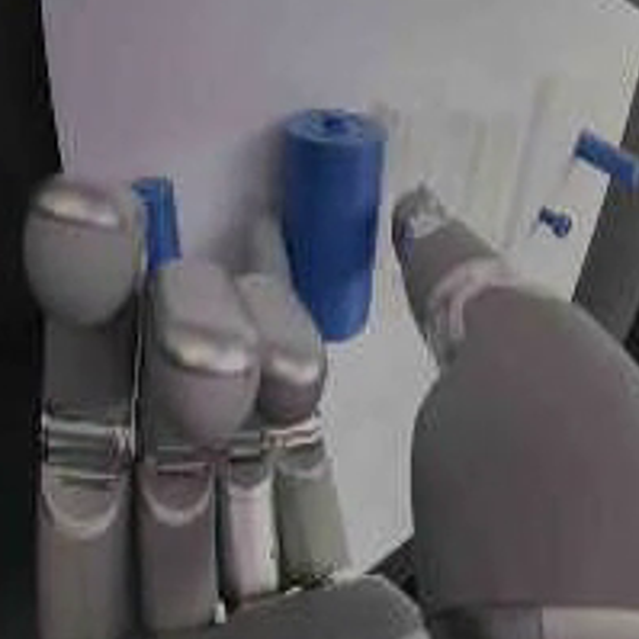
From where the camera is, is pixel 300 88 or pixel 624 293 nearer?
pixel 300 88

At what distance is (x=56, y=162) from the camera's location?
110 mm

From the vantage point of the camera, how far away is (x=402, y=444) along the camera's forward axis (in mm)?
280

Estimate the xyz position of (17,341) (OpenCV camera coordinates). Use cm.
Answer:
(-10.0, 0.5, 12.3)

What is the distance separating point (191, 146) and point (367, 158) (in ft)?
0.177

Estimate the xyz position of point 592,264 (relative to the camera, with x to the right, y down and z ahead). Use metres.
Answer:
(0.271, -0.045, 0.375)

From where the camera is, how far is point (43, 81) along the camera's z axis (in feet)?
0.323

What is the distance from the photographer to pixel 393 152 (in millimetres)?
156

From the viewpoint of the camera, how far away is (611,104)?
25.5cm

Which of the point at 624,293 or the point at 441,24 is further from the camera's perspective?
the point at 624,293

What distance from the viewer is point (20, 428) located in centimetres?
13.5

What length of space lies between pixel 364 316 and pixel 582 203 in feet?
0.791

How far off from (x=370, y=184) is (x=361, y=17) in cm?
5.2

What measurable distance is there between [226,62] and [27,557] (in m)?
0.183

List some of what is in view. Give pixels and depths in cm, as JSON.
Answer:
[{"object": "upright blue cylinder", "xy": [332, 216], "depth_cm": 12.7}]

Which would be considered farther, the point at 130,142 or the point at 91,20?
the point at 130,142

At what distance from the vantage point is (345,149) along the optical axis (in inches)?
4.64

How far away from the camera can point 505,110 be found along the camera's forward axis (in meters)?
0.193
